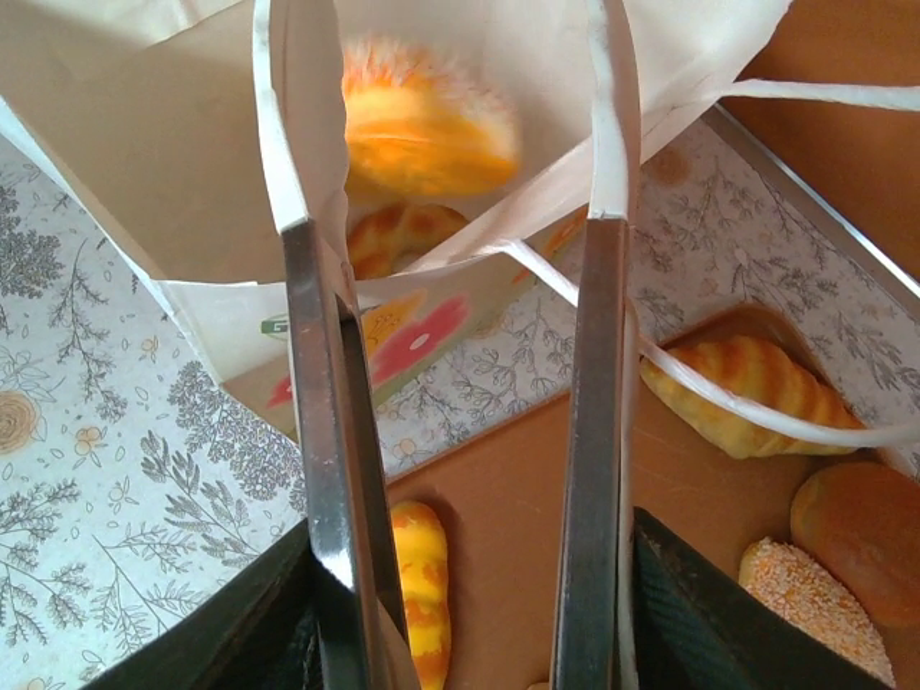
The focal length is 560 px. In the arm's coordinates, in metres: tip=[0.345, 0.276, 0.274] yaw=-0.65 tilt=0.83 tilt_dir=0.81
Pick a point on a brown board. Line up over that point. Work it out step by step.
Brown board: pixel (493, 489)
Spot straight below the gripper: (425, 549)
Gap right in the picture ≈ 0.043 m
Gap up in the picture ≈ 0.035 m
Picture right, in the arm's axes = (cos(yaw), sin(yaw)) = (cos(-0.65), sin(-0.65)) = (0.796, -0.605)
Picture up, in the arm's axes = (-sin(yaw), cos(yaw)) = (0.605, 0.796)
Move = gap right × picture right + gap up × picture up = 0.043 × (0.796, -0.605) + 0.035 × (0.605, 0.796) = (0.055, 0.002) m
New position = tip + move = (0.345, 0.276) + (0.055, 0.002) = (0.400, 0.278) m
Length of the move = √(0.055² + 0.002²) = 0.055 m
Lined up before the move (within 0.02 m)? 0.055 ≥ 0.02, so no
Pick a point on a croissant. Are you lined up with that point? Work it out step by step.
Croissant: pixel (749, 367)
Spot straight below the gripper: (425, 549)
Gap right in the picture ≈ 0.200 m
Gap up in the picture ≈ 0.104 m
Picture right, in the arm's axes = (cos(yaw), sin(yaw)) = (cos(-0.65), sin(-0.65)) = (0.796, -0.605)
Picture up, in the arm's axes = (-sin(yaw), cos(yaw)) = (0.605, 0.796)
Move = gap right × picture right + gap up × picture up = 0.200 × (0.796, -0.605) + 0.104 × (0.605, 0.796) = (0.222, -0.038) m
New position = tip + move = (0.345, 0.276) + (0.222, -0.038) = (0.567, 0.238) m
Length of the move = √(0.222² + (-0.038)²) = 0.225 m
Lined up (within 0.02 m)? 0.225 ≥ 0.02, so no
